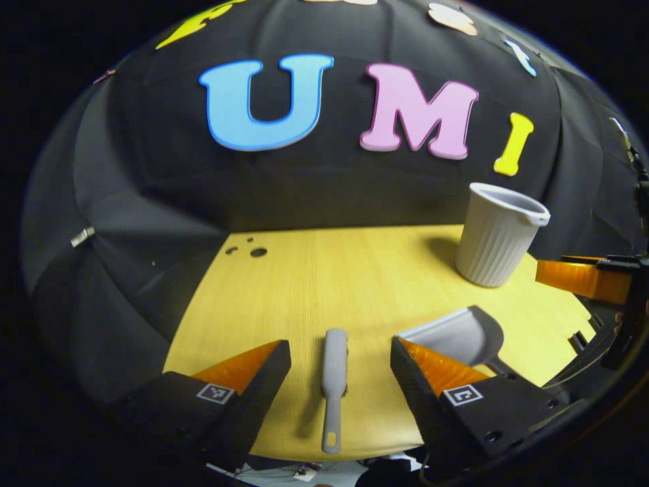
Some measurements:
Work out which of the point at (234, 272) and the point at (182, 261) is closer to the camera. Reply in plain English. the point at (234, 272)
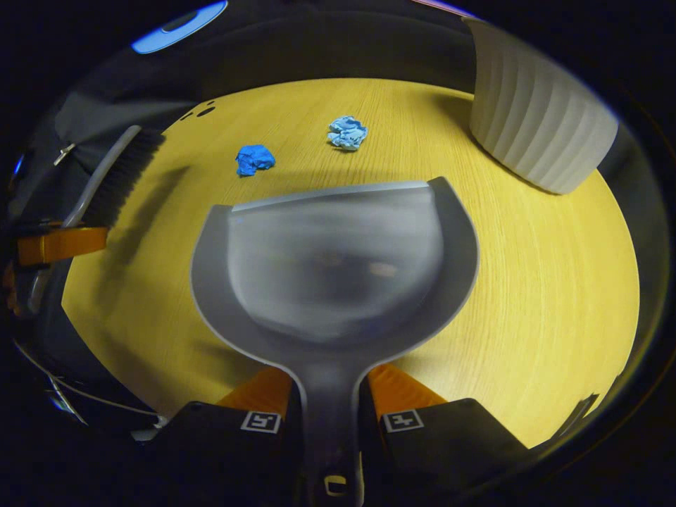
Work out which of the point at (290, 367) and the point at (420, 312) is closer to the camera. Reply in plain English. the point at (290, 367)
